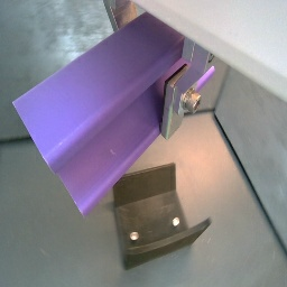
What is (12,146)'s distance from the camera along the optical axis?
344mm

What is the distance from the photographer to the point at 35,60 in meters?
0.343

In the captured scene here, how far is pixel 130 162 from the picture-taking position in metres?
0.133

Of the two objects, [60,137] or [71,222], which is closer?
[60,137]

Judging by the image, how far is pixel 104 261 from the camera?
0.889 feet

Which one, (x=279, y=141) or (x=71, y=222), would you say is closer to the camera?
(x=71, y=222)

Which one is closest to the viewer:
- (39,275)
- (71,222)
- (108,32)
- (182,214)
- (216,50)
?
(216,50)

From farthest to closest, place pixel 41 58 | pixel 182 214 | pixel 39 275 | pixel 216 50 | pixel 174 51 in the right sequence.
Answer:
pixel 41 58, pixel 182 214, pixel 39 275, pixel 174 51, pixel 216 50

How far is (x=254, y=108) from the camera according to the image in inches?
16.17

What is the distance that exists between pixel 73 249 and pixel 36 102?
0.768ft

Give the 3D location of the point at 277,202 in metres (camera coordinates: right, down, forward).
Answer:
(0.266, 0.084, 0.336)

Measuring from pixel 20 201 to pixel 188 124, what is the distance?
373 millimetres

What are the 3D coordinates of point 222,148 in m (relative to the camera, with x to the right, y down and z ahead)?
(0.196, 0.007, 0.415)

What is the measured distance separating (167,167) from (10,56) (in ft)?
1.104

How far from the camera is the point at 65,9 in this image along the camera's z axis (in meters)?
0.352

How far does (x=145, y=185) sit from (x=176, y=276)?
0.392ft

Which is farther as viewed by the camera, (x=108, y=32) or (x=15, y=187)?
(x=108, y=32)

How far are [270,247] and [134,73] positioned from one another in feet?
1.195

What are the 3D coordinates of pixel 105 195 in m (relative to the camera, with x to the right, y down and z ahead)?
(-0.063, 0.070, 0.322)

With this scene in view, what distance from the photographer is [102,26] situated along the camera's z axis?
374 millimetres

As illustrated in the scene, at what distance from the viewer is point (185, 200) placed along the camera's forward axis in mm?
339

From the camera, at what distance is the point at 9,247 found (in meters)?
0.263

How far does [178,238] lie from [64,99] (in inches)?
8.43
